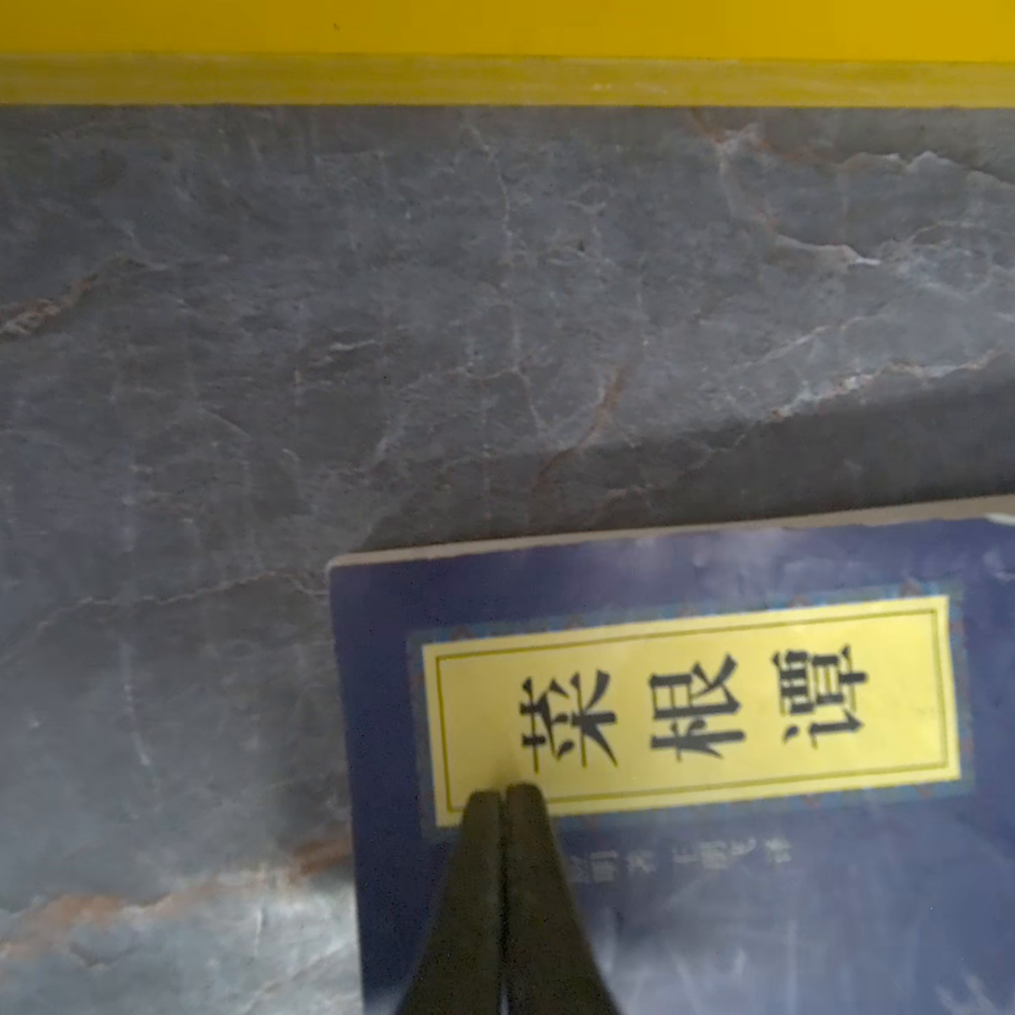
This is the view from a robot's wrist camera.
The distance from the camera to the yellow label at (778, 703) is 10.4cm.
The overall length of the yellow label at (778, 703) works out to 9.6cm.
